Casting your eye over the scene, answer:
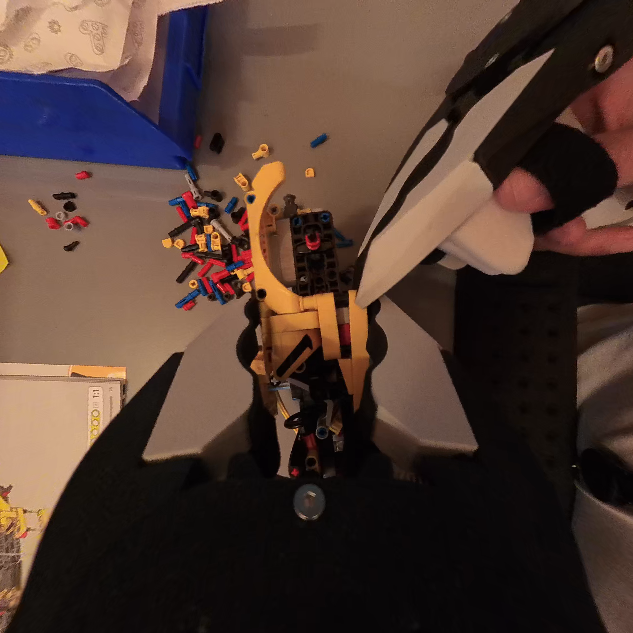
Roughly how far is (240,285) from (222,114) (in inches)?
6.39

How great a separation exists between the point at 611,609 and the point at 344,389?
0.874 ft

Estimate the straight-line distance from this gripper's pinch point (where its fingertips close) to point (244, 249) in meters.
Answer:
0.12

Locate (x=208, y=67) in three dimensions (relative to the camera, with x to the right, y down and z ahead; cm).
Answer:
(-10.1, -23.4, 25.0)

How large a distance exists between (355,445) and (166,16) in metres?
0.34

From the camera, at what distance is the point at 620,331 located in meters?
0.23

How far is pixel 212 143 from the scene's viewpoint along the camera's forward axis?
239mm

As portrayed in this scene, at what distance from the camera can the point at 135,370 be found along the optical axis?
9.41 inches

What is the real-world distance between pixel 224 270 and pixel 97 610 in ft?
0.72

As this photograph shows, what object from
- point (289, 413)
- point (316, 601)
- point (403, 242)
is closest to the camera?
point (316, 601)

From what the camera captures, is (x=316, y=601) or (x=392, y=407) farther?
(x=392, y=407)

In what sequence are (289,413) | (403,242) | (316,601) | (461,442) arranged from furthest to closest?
(289,413), (403,242), (461,442), (316,601)

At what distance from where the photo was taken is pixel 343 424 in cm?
13.1

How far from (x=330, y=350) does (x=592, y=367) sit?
0.28 metres

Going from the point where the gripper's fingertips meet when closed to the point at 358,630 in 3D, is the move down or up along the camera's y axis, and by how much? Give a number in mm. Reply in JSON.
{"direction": "down", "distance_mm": 58}

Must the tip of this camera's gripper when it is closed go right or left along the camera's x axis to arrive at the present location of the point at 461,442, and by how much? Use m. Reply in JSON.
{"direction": "right", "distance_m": 0.035}

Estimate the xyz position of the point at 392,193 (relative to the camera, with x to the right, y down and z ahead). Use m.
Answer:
(0.037, -0.060, 0.130)

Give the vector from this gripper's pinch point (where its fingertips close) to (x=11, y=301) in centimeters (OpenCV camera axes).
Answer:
(-27.5, 0.1, 8.7)

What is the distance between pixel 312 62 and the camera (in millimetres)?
251

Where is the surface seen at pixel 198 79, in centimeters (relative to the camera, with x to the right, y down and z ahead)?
(-9.6, -19.4, 21.7)

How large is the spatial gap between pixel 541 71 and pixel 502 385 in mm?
212

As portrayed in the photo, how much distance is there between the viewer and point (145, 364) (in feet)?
0.79

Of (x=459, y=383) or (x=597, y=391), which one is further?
(x=597, y=391)

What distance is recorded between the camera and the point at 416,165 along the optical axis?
125 mm

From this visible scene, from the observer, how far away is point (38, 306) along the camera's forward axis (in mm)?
240

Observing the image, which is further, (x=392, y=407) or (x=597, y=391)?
(x=597, y=391)

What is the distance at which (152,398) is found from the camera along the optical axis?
0.07 meters
